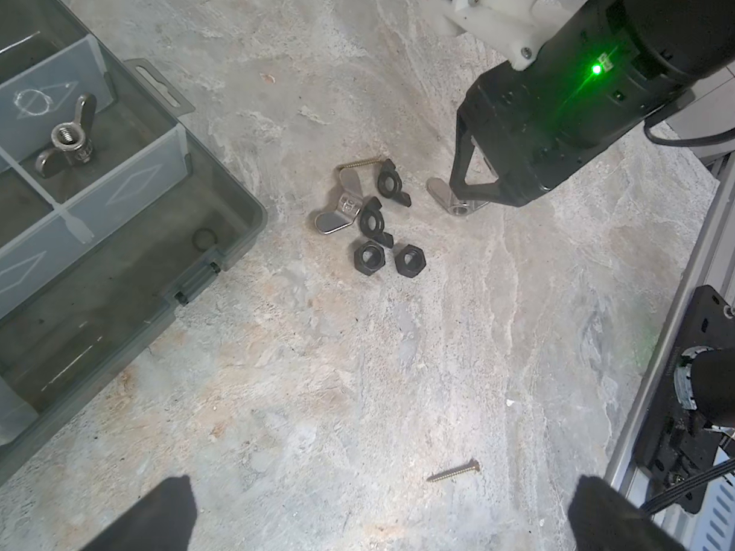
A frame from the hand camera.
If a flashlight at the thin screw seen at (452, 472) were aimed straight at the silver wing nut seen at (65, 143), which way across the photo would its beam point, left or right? left
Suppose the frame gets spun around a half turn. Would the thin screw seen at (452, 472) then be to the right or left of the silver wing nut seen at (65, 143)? left
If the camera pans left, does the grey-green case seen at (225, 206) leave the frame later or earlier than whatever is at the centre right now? later
